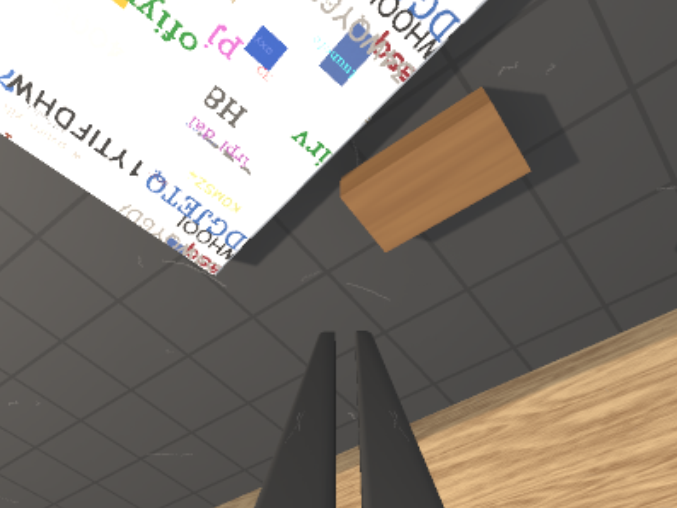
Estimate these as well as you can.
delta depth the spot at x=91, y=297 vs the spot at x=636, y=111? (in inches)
approx. 2.4 inches
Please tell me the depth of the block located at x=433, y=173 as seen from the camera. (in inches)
approx. 8.1 inches
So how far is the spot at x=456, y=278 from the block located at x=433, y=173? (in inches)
approx. 2.7 inches
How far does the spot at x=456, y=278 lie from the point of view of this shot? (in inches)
approx. 10.0 inches
